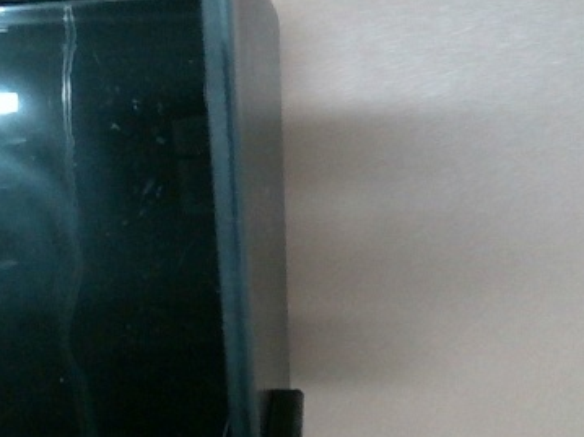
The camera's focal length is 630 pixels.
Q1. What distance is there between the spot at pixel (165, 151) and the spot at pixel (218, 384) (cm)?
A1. 9.0

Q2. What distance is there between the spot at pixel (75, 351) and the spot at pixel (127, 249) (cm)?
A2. 4.6

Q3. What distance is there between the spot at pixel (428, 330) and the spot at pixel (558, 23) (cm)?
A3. 12.3

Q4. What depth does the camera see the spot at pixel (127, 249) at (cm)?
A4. 23.2

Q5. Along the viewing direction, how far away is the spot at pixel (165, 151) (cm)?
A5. 22.1

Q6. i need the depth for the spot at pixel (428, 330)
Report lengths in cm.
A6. 24.4

